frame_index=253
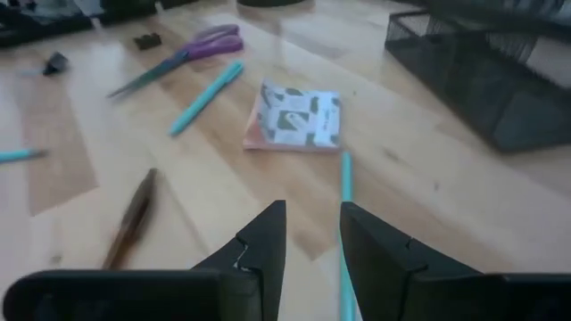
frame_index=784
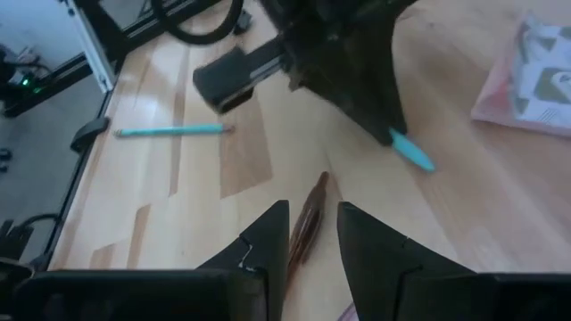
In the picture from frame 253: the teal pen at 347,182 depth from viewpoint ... 20.2 centimeters
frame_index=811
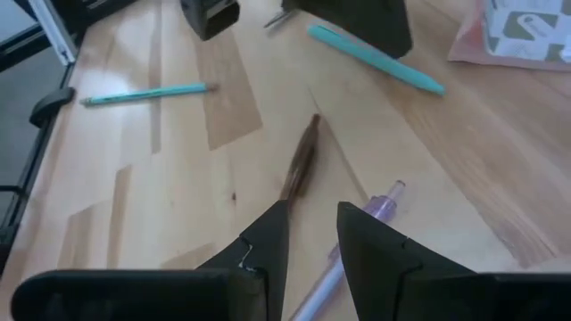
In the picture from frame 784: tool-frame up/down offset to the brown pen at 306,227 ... 4.6 centimeters down
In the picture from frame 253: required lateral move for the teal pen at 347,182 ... Right
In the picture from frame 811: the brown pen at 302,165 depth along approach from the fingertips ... 7.6 centimeters
